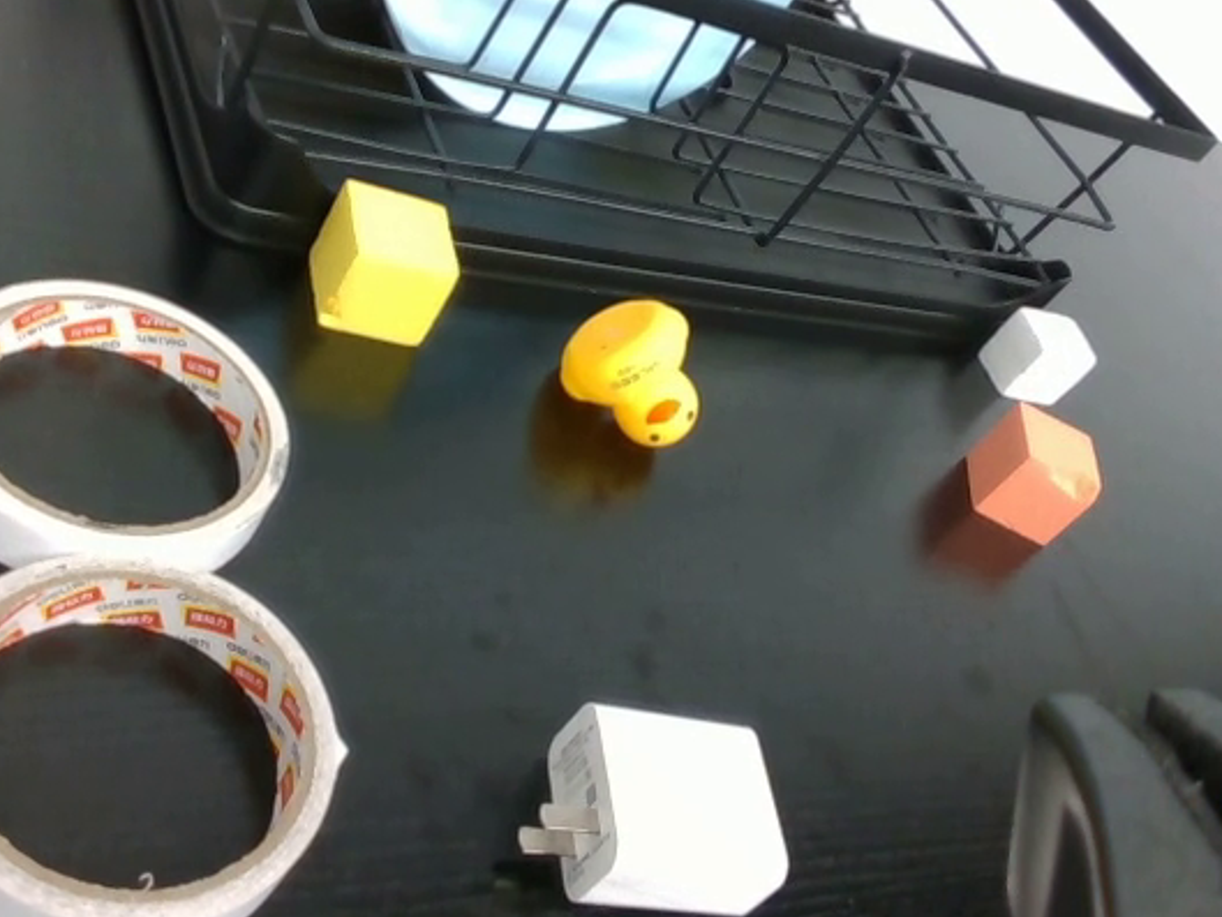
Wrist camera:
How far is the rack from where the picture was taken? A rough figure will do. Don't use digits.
Sixty-three centimetres
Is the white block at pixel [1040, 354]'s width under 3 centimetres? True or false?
False
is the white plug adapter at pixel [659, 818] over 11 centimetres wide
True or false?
False
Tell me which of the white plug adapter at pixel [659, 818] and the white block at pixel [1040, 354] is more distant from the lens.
The white block
